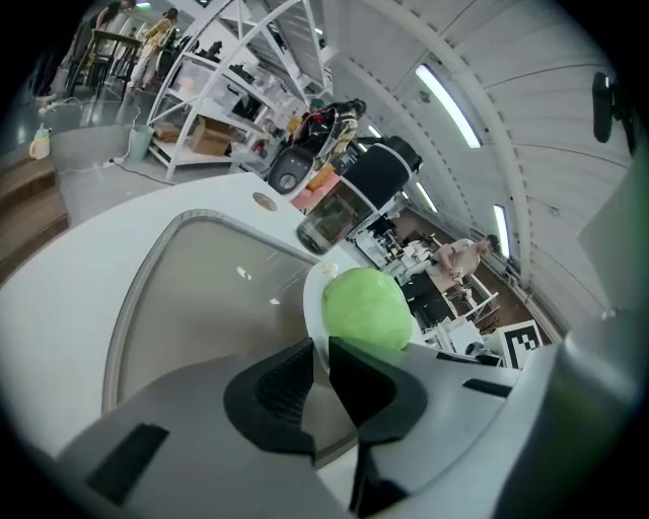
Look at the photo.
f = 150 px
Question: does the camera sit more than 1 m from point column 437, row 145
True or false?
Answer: True.

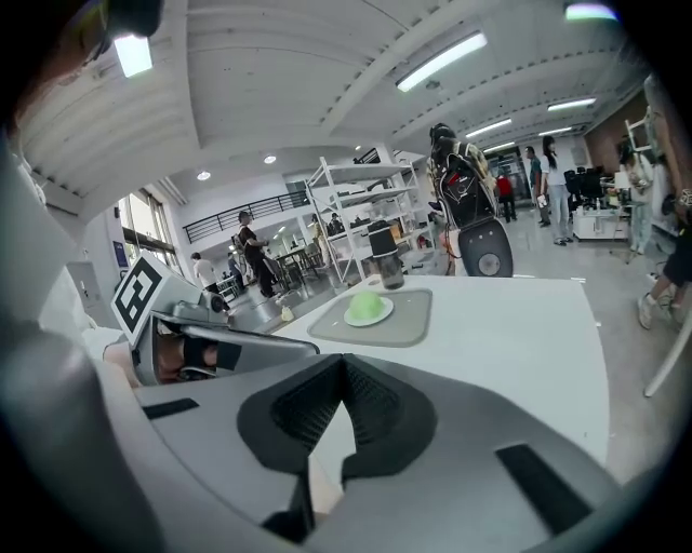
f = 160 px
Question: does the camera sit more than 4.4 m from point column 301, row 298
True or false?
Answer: False.

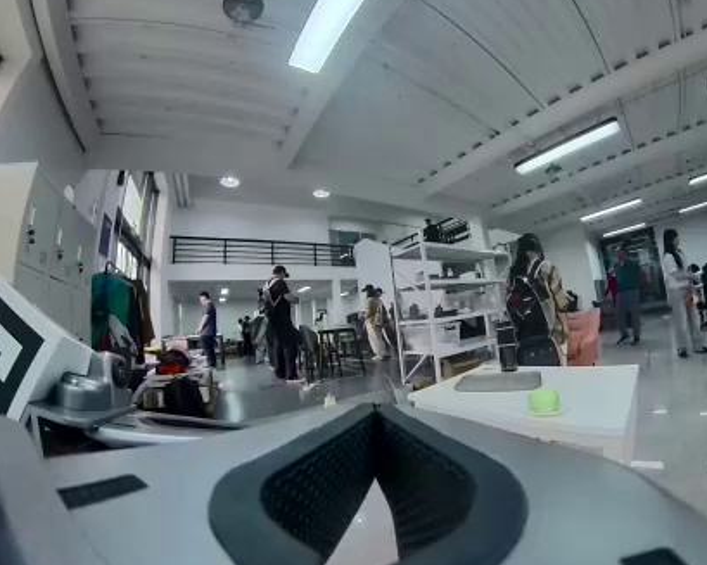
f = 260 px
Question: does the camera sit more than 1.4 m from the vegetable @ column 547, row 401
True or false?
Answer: False.

